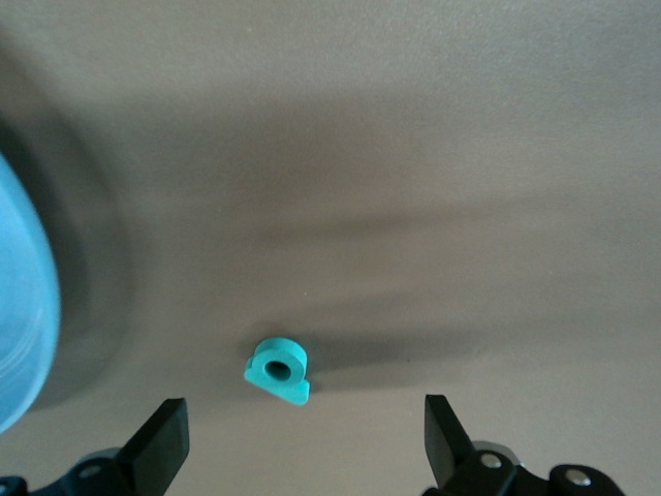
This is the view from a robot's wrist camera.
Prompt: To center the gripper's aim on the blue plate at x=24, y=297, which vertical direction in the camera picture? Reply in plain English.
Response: The gripper should go up.

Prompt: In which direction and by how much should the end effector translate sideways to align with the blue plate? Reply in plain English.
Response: Best guess: 4.5 inches left.

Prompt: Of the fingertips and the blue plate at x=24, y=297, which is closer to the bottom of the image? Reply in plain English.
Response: The fingertips are nearer the bottom of the image than the blue plate at x=24, y=297.

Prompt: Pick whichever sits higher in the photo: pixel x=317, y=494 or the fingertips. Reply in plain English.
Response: In the photo, the fingertips appear higher than pixel x=317, y=494.

